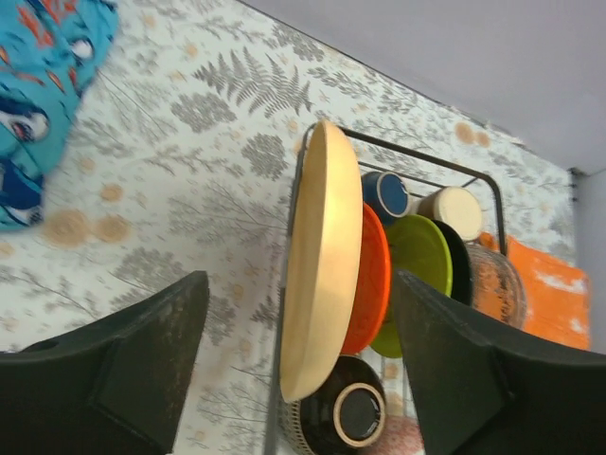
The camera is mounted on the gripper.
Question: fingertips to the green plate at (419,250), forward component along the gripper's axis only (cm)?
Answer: The axial distance from the jaws to the green plate at (419,250) is 14.1 cm.

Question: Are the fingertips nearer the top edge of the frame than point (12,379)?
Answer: Yes.

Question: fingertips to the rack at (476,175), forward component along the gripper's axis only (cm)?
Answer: The axial distance from the jaws to the rack at (476,175) is 24.7 cm.

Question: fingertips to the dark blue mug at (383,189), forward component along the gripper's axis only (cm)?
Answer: The axial distance from the jaws to the dark blue mug at (383,189) is 19.8 cm.

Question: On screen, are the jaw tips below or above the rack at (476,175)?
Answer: In the image, the jaw tips are below the rack at (476,175).

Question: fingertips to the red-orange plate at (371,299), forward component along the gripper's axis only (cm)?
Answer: The axial distance from the jaws to the red-orange plate at (371,299) is 7.1 cm.

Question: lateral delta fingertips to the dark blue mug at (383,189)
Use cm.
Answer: The sideways correction needed to align the end effector with the dark blue mug at (383,189) is 8.3 cm right.

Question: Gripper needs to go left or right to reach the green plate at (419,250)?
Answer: With the gripper as reference, the green plate at (419,250) sits to the right.

